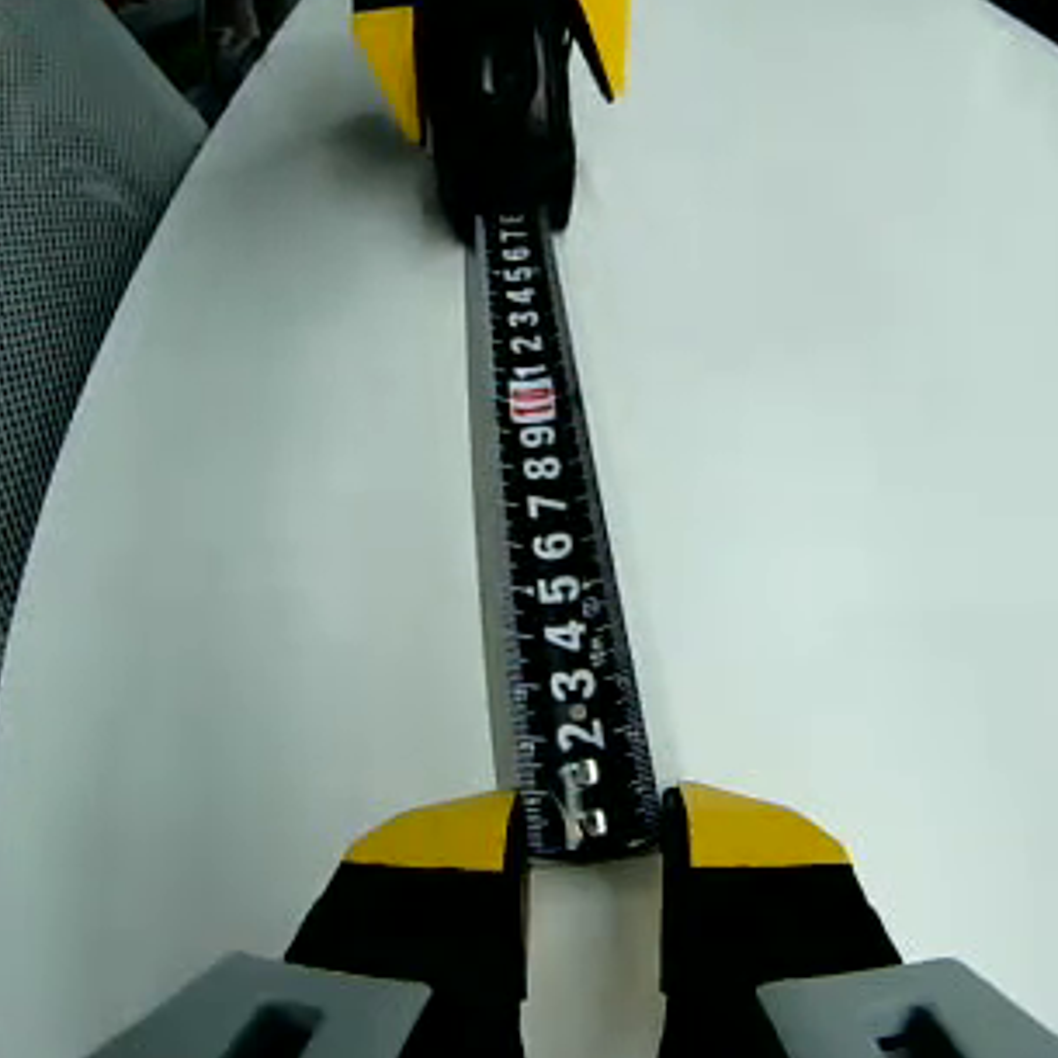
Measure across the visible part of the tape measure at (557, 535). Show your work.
Real size ≈ 2.5 cm
Opposite edges: (487, 550), (603, 527)
Size in pixels = √((603 − 487)² + (550 − 527)²) = 118 px
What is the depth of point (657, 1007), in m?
0.100
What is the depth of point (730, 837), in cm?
8.9
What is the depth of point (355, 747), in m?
0.133
